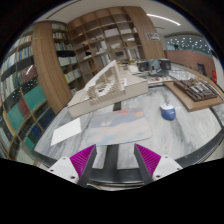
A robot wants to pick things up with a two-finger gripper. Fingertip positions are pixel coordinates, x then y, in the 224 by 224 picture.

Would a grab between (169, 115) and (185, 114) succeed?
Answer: No

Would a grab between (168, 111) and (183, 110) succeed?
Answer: No

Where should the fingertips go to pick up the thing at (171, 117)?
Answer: [[159, 115], [176, 112]]

